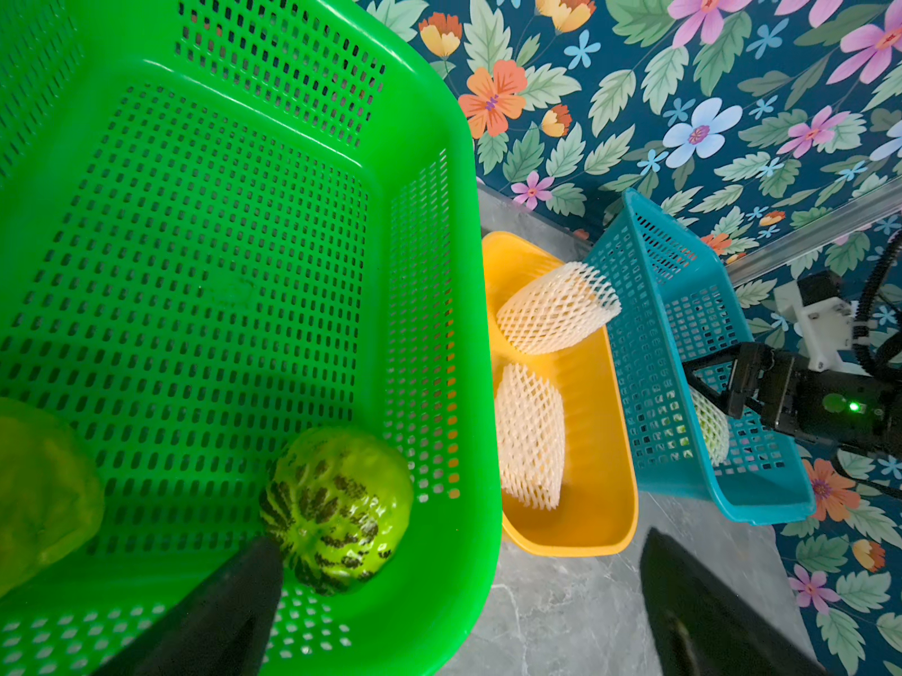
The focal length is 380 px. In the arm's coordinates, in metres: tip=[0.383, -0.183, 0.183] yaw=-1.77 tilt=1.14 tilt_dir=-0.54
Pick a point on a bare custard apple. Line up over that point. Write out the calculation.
Bare custard apple: at (339, 510)
Going straight down, the gripper lands at: (334, 570)
Error right in the picture ~ -0.004 m
Error up in the picture ~ 0.022 m
Picture right, in the arm's axes = (cos(yaw), sin(yaw)) = (cos(-1.77), sin(-1.77)) = (-0.198, -0.980)
Picture up, in the arm's axes = (-sin(yaw), cos(yaw)) = (0.980, -0.198)
Move = error right * picture right + error up * picture up = -0.004 * (-0.198, -0.980) + 0.022 * (0.980, -0.198) = (0.022, 0.000) m
Target = tip + move = (0.383, -0.183) + (0.022, 0.000) = (0.405, -0.183) m
Distance to move = sqrt(0.022**2 + 0.000**2) = 0.022 m
Lined up already (within 0.02 m)? 0.022 >= 0.02, so no
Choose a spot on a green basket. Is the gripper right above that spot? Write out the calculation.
Green basket: at (192, 246)
Going straight down, the gripper lands at: (334, 570)
Error right in the picture ~ -0.102 m
Error up in the picture ~ 0.165 m
Picture right, in the arm's axes = (cos(yaw), sin(yaw)) = (cos(-1.77), sin(-1.77)) = (-0.198, -0.980)
Picture up, in the arm's axes = (-sin(yaw), cos(yaw)) = (0.980, -0.198)
Move = error right * picture right + error up * picture up = -0.102 * (-0.198, -0.980) + 0.165 * (0.980, -0.198) = (0.182, 0.067) m
Target = tip + move = (0.383, -0.183) + (0.182, 0.067) = (0.565, -0.116) m
Distance to move = sqrt(0.182**2 + 0.067**2) = 0.194 m
Lined up (within 0.02 m)? 0.194 >= 0.02, so no
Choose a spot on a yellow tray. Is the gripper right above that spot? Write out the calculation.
Yellow tray: at (589, 521)
Going straight down, the gripper lands at: (334, 570)
Error right in the picture ~ 0.220 m
Error up in the picture ~ 0.038 m
Picture right, in the arm's axes = (cos(yaw), sin(yaw)) = (cos(-1.77), sin(-1.77)) = (-0.198, -0.980)
Picture up, in the arm's axes = (-sin(yaw), cos(yaw)) = (0.980, -0.198)
Move = error right * picture right + error up * picture up = 0.220 * (-0.198, -0.980) + 0.038 * (0.980, -0.198) = (-0.006, -0.223) m
Target = tip + move = (0.383, -0.183) + (-0.006, -0.223) = (0.377, -0.406) m
Distance to move = sqrt((-0.006)**2 + (-0.223)**2) = 0.223 m
Lined up (within 0.02 m)? 0.223 >= 0.02, so no
